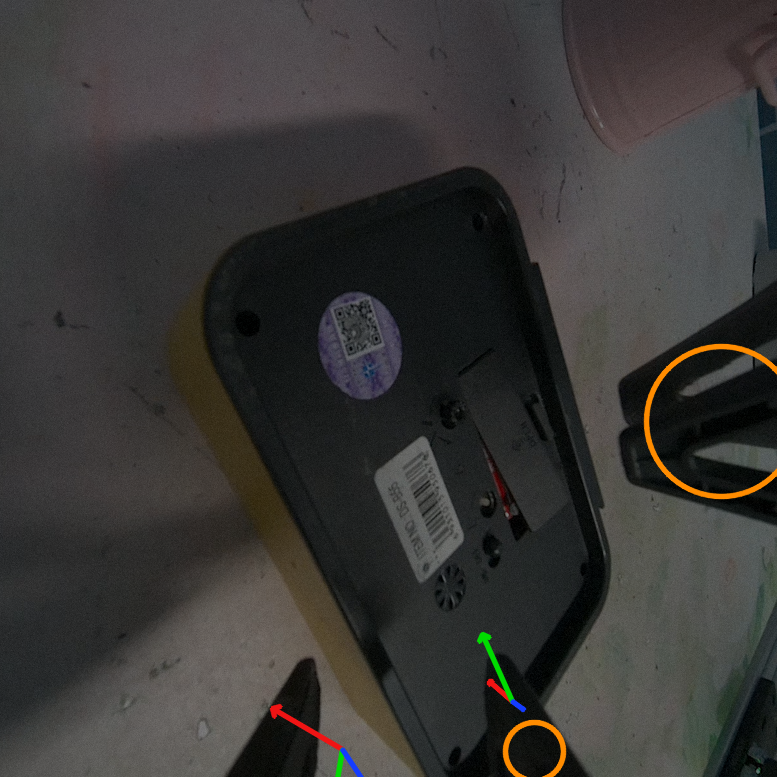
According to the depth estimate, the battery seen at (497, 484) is 13.2 cm from the camera.
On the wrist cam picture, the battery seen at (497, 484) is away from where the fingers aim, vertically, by 1.0 cm up.
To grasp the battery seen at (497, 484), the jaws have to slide right.
